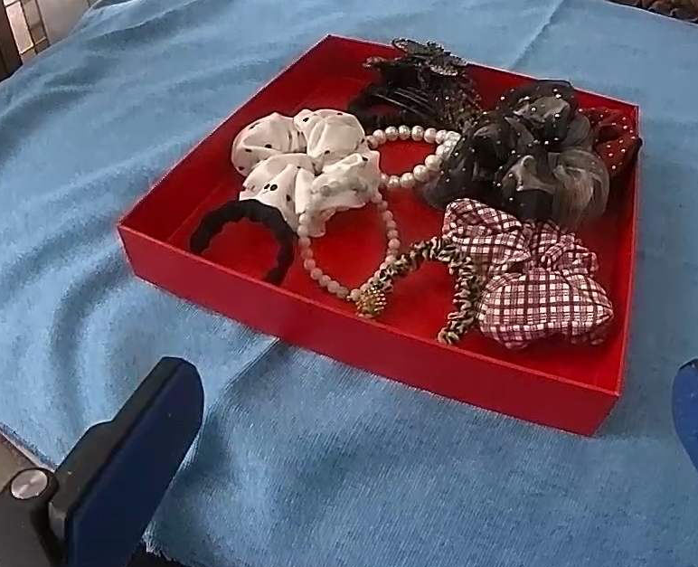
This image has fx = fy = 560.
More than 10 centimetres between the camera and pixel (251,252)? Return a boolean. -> true
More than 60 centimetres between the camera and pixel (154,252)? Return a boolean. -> false
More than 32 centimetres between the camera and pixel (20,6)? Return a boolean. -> true
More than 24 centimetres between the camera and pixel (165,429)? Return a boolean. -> false
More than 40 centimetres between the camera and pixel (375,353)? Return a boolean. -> false
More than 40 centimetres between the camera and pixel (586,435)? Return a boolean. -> false
